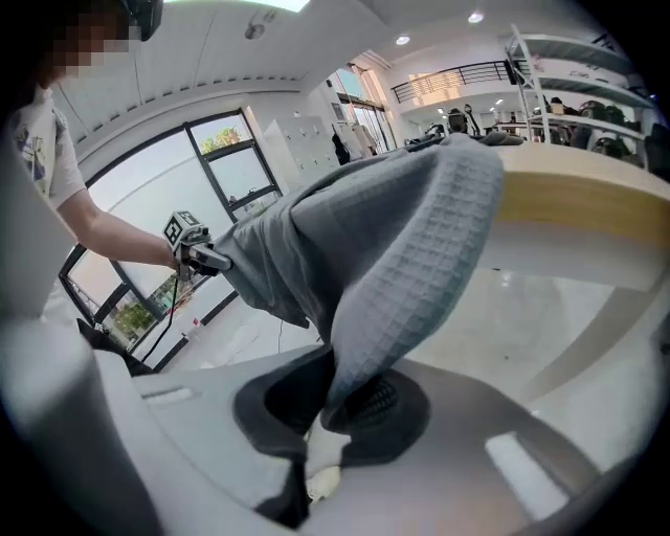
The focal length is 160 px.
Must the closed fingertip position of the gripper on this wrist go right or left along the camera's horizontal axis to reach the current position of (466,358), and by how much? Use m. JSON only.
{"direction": "right", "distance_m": 0.515}

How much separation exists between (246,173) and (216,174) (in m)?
0.47

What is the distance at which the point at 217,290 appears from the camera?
1785 mm

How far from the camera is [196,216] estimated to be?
1684mm

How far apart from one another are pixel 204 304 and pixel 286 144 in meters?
2.37

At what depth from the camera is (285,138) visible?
5.632ft

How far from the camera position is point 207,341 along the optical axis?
1.35 meters

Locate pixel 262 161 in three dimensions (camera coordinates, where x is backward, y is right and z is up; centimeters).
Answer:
(-217.8, -122.4, 176.6)

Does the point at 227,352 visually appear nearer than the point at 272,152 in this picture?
Yes

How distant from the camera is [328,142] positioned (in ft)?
7.25

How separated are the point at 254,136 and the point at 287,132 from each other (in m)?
0.76

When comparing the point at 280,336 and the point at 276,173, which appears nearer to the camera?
the point at 280,336

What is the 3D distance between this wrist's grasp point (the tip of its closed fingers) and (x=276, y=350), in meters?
1.10

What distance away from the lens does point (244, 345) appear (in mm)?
1129

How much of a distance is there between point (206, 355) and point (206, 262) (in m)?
1.58

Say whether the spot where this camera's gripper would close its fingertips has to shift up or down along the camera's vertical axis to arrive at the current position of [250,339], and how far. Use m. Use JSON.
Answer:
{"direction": "down", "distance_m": 0.546}

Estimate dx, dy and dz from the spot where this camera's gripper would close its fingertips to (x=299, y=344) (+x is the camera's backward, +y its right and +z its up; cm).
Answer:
(-86.4, -23.3, -45.5)

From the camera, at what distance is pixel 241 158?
77.34 inches

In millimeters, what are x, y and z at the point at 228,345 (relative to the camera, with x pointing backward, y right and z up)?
(-1187, -978, -708)

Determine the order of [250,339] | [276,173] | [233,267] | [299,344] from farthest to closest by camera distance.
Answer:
[276,173] → [250,339] → [299,344] → [233,267]

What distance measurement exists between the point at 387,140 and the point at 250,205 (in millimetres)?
5668

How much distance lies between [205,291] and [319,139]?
276.9 cm

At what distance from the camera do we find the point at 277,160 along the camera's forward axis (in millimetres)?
2040

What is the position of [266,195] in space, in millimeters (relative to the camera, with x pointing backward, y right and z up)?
(-2377, -1169, 1225)

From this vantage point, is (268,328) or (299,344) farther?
(268,328)

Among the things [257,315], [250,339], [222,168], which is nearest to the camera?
[250,339]

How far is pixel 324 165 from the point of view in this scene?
87.56 inches
